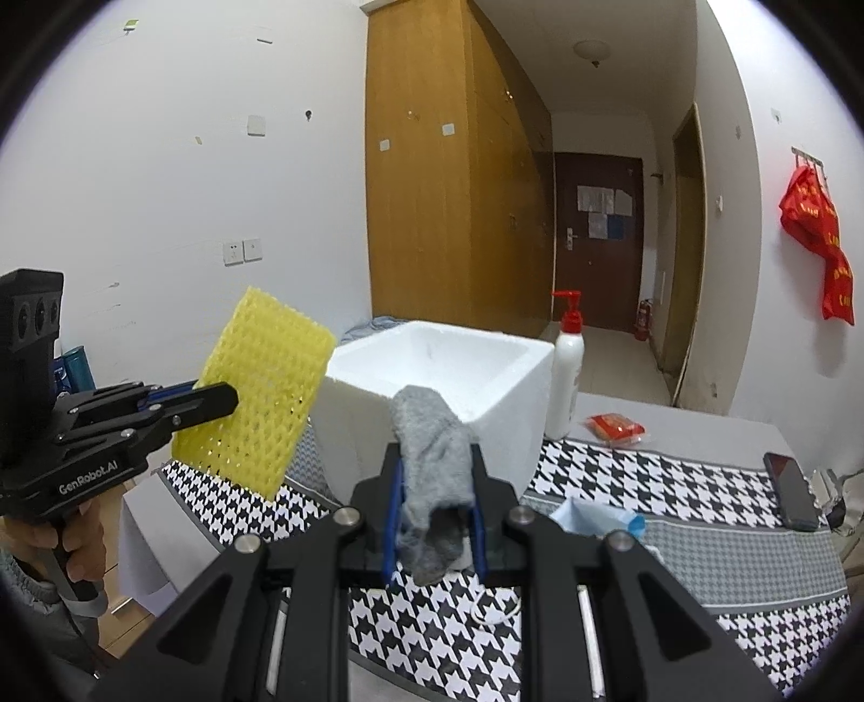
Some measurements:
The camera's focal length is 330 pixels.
[request] Given the white foam box and the grey sock, return the one farther from the camera. Return JSON.
[reply] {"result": "white foam box"}
[request] What's the grey sock's width (cm)? Roughly is fine. Return JSON.
[reply] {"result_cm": 2}
[request] The grey sock seen at x=433, y=437 from the white foam box seen at x=508, y=427, distance (cm)? Roughly is fine. Return JSON.
[reply] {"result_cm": 14}
